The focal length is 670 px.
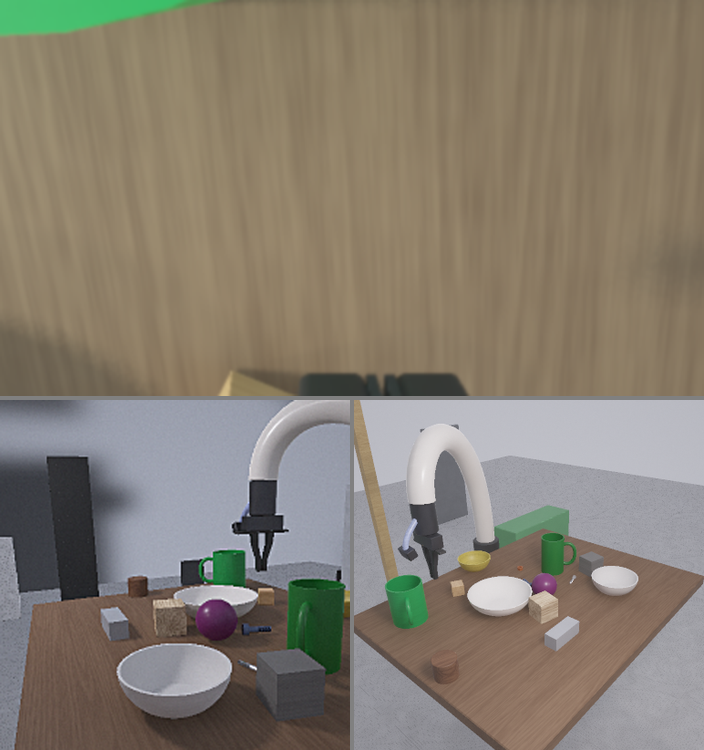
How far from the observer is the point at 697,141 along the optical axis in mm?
161

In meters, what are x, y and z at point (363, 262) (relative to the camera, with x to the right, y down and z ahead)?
(0.002, 0.015, 0.161)

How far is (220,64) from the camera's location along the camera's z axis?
0.473 feet

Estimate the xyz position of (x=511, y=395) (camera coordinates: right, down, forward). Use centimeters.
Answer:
(4.0, 5.0, 17.6)

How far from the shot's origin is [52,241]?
15.2 cm

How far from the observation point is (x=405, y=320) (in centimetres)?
16.7

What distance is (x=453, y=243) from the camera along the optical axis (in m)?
0.162

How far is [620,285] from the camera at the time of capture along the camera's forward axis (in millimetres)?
170

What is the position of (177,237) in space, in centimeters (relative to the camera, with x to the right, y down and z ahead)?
(-4.1, 0.9, 15.5)

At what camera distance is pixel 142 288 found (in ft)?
0.517

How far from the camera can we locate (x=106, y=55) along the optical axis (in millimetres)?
141

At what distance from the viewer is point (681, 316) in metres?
0.174
